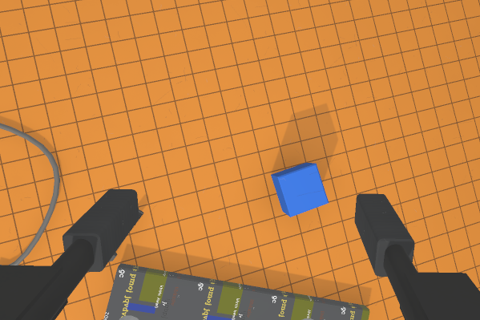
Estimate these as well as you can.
In the plane at right angles to the fingers, the tool must move to align with the spot at (225, 269) by 34 millimeters left and 140 millimeters down.
In the end effector frame, the vertical misalignment between the approach axis and the spot at (132, 87) is 14 millimeters up.
The gap between the jaw tips and the cube located at (300, 188) is about 171 millimeters.
